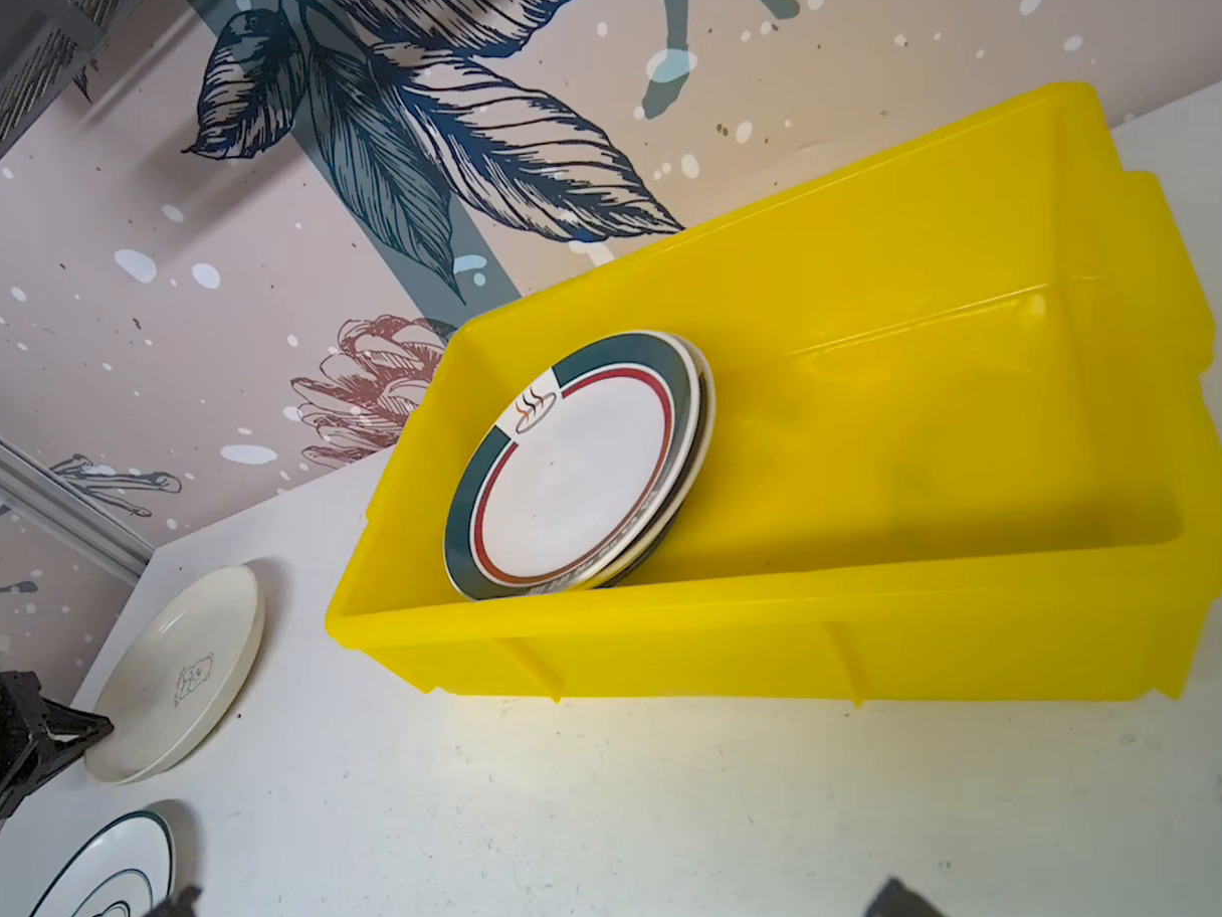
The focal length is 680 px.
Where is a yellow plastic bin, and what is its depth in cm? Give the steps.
Location: (963, 521)
Endpoints: (427, 397), (1200, 391)
Size in pixels = sqrt((1200 - 427)^2 + (397 - 391)^2) = 773 px
Physical size: about 37.7 cm
Depth = focal length * physical size / size in pixels = 680 * 37.7 / 773 = 33.2 cm
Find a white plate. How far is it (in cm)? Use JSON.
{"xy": [179, 677], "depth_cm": 62.9}
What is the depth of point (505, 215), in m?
0.51
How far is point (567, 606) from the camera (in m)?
0.28
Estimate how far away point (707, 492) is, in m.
0.40
